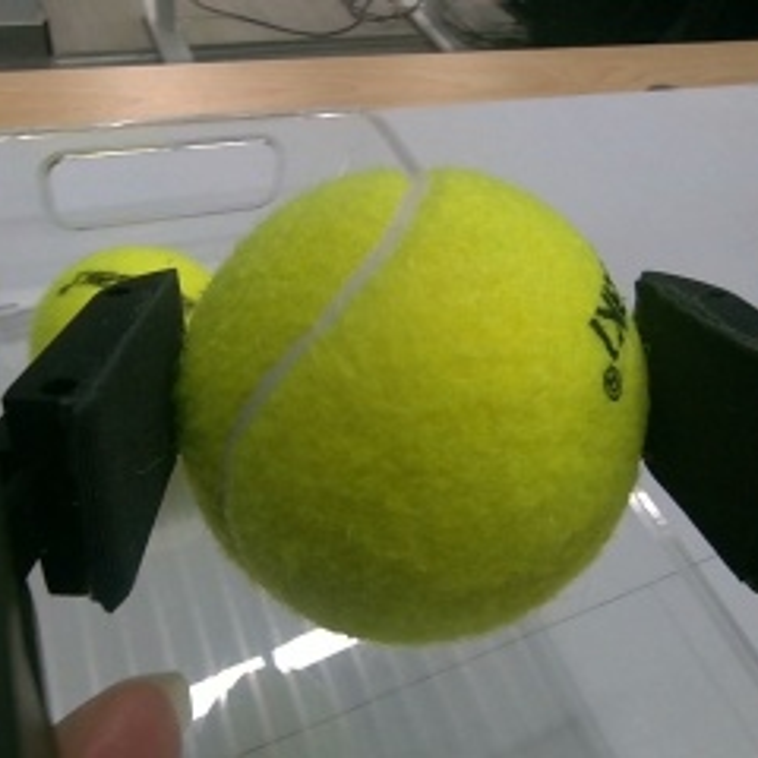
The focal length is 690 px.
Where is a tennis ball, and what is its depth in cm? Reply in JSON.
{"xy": [412, 377], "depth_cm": 8.1}
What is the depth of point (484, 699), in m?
0.195
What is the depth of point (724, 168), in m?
0.436
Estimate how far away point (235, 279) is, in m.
0.096
